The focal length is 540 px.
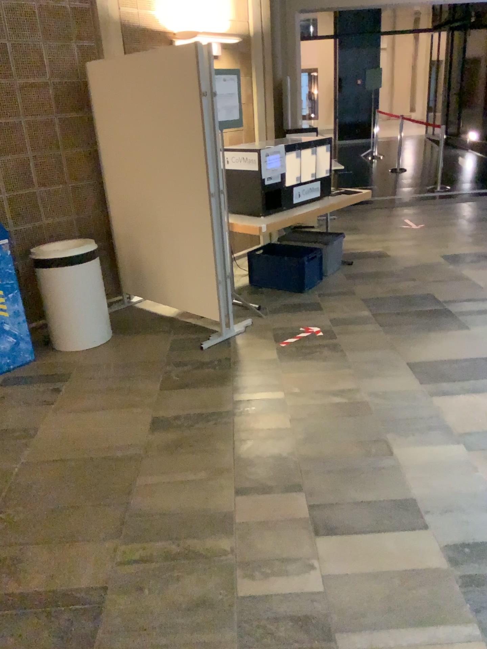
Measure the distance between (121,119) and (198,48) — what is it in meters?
0.85

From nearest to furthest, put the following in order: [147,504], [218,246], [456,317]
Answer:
[147,504], [218,246], [456,317]

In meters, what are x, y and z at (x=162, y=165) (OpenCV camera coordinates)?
(-0.55, -1.06, 3.72)

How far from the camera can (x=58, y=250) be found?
3.83m

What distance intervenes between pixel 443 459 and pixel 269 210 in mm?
2586

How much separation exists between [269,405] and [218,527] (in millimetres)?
954

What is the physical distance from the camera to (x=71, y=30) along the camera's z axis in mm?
3988

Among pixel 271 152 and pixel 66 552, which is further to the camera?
pixel 271 152

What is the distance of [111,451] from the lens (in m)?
2.70

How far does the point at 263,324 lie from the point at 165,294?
815 millimetres

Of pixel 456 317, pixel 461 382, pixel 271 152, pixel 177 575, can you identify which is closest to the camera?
pixel 177 575

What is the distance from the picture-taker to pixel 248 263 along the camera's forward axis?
497 cm

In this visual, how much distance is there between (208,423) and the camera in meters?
2.89

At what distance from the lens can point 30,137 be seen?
395 cm

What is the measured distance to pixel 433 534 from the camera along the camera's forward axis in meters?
2.03

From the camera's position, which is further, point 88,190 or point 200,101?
point 88,190

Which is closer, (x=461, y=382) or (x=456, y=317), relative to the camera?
(x=461, y=382)

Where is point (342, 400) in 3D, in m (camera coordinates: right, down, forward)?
(0.56, 0.46, 3.00)

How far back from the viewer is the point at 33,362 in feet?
12.1

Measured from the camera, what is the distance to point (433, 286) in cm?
464

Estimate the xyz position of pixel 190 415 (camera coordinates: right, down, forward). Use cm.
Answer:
(-29, 54, 297)

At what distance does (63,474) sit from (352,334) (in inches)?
85.3

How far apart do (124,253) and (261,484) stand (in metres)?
2.67
